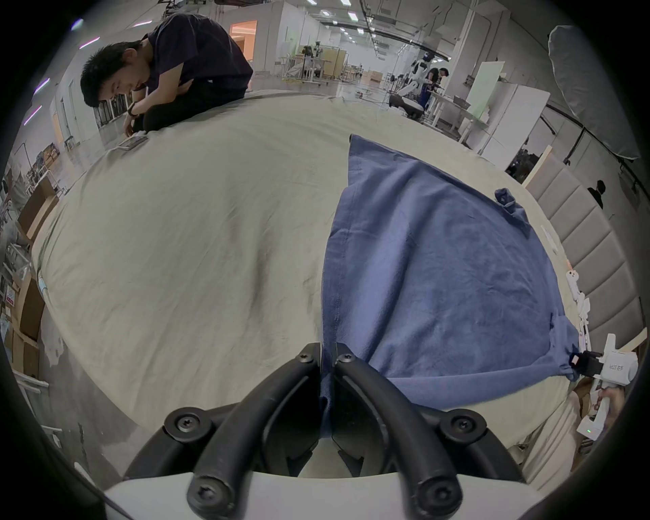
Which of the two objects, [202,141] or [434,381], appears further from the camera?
[202,141]

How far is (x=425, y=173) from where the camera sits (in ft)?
1.103

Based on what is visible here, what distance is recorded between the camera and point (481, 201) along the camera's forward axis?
352 millimetres

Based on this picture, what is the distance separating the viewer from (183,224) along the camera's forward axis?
18.0cm

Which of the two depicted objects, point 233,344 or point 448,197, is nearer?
point 233,344

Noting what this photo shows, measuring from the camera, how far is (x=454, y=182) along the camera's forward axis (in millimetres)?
345

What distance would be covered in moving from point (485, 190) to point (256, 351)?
2.166 feet

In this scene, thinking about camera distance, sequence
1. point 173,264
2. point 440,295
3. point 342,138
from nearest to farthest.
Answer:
point 173,264
point 440,295
point 342,138

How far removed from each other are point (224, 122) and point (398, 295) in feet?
1.782

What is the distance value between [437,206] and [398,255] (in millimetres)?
159

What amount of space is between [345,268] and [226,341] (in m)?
0.122

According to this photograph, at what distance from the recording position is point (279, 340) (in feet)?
0.457

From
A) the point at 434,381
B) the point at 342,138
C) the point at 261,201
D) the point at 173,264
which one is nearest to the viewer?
the point at 434,381

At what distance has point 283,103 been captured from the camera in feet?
1.682

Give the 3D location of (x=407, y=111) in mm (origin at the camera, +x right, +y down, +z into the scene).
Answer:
(1562, -2837, 2726)

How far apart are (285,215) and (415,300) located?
16.5 centimetres

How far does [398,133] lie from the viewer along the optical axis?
484 millimetres

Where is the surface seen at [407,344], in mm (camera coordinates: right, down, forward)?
(71, 72, 146)

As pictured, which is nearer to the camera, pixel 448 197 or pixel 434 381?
pixel 434 381

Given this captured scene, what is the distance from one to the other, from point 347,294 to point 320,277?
29mm

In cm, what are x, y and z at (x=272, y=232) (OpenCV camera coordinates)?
(-5.4, -2.9, 19.3)

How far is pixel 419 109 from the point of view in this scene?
2.631m

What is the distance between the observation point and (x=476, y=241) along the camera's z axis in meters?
0.256
